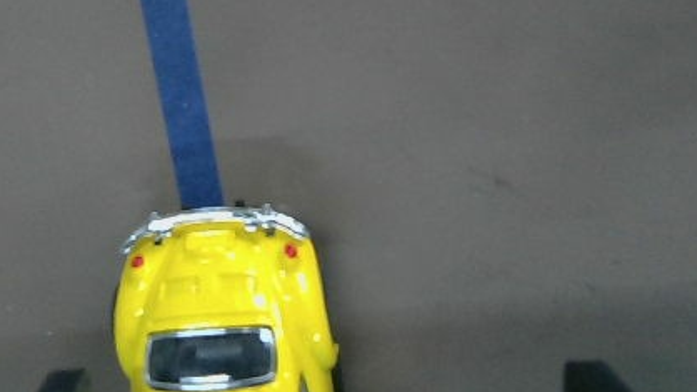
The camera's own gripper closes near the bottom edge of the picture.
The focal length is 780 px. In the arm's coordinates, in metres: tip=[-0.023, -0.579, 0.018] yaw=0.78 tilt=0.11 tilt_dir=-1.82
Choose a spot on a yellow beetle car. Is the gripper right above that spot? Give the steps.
Yellow beetle car: at (222, 337)
Spot straight below the gripper: (322, 382)
Error right in the picture ≈ -0.020 m
Error up in the picture ≈ 0.013 m
Picture right, in the arm's axes = (cos(yaw), sin(yaw)) = (cos(0.78), sin(0.78)) = (0.711, 0.703)
Picture up, in the arm's axes = (-sin(yaw), cos(yaw)) = (-0.703, 0.711)
Move = error right * picture right + error up * picture up = -0.020 * (0.711, 0.703) + 0.013 * (-0.703, 0.711) = (-0.023, -0.005) m
Goal = tip + move = (-0.023, -0.579) + (-0.023, -0.005) = (-0.046, -0.584) m
Distance to move = sqrt((-0.023)^2 + (-0.005)^2) = 0.024 m
Lined up (within 0.02 m)? 0.024 >= 0.02, so no
